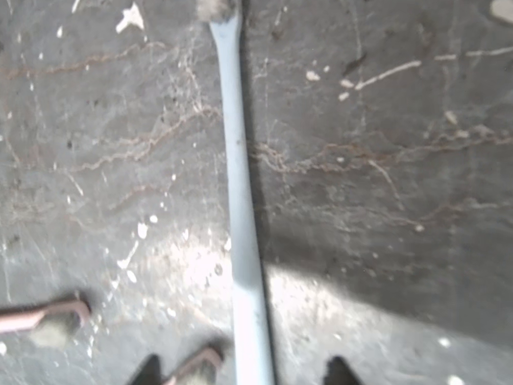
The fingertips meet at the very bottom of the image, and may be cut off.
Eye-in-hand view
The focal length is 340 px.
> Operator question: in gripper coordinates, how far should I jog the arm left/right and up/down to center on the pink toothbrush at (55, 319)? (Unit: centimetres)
Move the gripper 8.1 centimetres left and 2.5 centimetres down.
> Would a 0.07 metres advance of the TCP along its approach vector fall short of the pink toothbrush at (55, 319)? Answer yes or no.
No.
